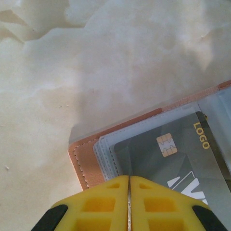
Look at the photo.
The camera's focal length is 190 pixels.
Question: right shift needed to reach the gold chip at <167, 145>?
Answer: yes

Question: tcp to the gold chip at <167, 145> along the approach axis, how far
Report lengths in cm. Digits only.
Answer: 1.5

